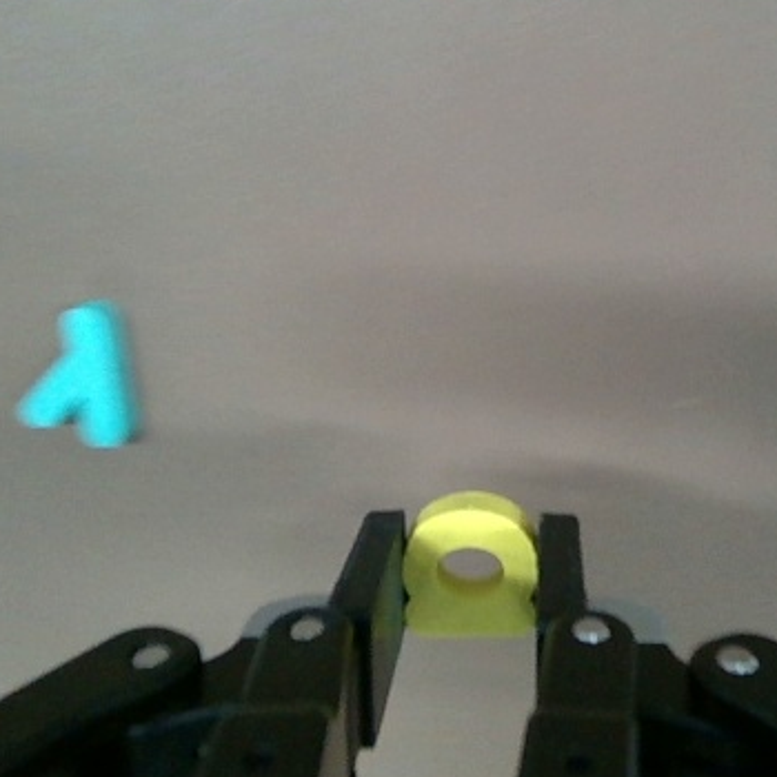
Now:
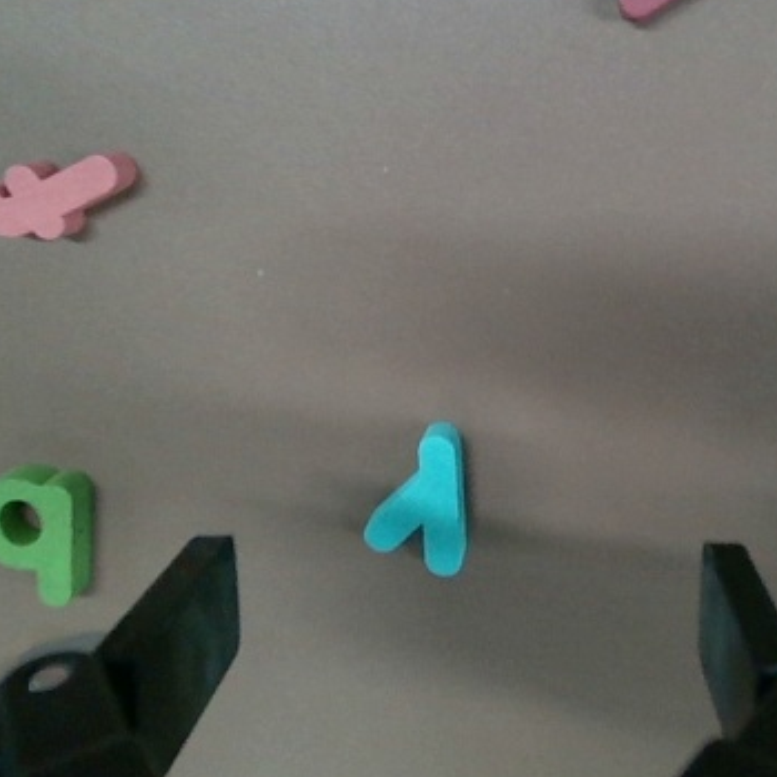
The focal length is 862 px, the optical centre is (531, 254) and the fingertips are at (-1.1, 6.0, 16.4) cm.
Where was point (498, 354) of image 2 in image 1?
[142, 227]
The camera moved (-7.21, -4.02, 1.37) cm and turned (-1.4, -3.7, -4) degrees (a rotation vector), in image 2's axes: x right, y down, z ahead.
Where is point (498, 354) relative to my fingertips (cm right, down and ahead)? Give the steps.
Match in image 1: (142, 227)
Lens distortion: small
With the camera's turn undone = (142, 227) rotated by (1.4, 3.7, 4) degrees = (210, 182)
Parallax in x = 210 - 498 = -288 px
Pixels from centre = 210 - 531 = -321 px
Depth = (focal length × move right - pixels from centre × move ahead) / parallax = (862 × (-7.21) - (-321) × 1.37) / (-288) = (-6215.02 - (-439.77)) / (-288) = -5775.25 / (-288) = 20.1 cm
Right of the camera = (x - centre x) × depth / focal length = (498 - 531) × 20.1 / 862 = -0.8 cm
Down from the camera = (y - centre y) × depth / focal length = (354 - 254) × 20.1 / 862 = 2.3 cm
Offset = (right, down, depth) - fingertips = (-0.8, 2.3, 20.1) - (-1.1, 6.0, 16.4) = (0.3, -3.7, 3.7) cm
Between the fingers? no
